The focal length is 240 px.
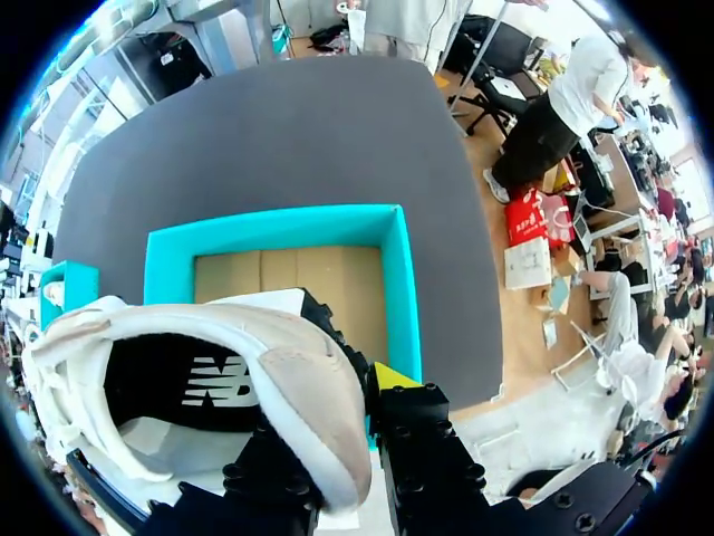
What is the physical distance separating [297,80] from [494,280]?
0.708m

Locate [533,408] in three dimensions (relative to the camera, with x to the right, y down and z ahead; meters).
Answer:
(1.287, 0.967, 1.118)

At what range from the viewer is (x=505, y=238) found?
1.287 meters

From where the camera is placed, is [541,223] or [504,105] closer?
[541,223]

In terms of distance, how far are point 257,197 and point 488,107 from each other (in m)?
1.885

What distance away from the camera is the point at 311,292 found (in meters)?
0.388

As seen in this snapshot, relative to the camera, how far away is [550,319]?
3.967ft

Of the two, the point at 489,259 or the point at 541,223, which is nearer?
the point at 489,259

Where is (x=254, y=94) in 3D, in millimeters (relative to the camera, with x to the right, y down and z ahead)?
(-275, -493, 467)

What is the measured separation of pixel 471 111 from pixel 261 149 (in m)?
1.905

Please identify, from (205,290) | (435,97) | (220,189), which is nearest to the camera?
(205,290)

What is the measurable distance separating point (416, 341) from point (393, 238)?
0.138m

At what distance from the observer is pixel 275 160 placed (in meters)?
0.433

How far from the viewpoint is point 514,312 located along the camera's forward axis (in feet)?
4.025

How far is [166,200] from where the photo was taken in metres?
0.407

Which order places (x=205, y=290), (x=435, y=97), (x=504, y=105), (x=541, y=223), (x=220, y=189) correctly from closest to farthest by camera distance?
(x=205, y=290) < (x=220, y=189) < (x=435, y=97) < (x=541, y=223) < (x=504, y=105)

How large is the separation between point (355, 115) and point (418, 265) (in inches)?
14.78

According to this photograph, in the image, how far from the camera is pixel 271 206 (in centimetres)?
41.6

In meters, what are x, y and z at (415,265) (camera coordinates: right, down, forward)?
(0.108, -0.015, 0.412)

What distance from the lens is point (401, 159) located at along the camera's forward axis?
44.8 centimetres

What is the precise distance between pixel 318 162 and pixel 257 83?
0.395m

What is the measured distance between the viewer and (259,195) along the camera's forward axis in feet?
1.372
